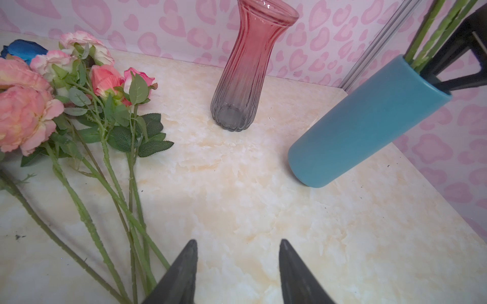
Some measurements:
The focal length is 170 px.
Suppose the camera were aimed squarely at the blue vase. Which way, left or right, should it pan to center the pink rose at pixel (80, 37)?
left
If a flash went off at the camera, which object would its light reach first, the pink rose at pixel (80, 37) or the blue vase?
the blue vase
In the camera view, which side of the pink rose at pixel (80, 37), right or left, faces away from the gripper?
left
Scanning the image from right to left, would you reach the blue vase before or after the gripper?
before
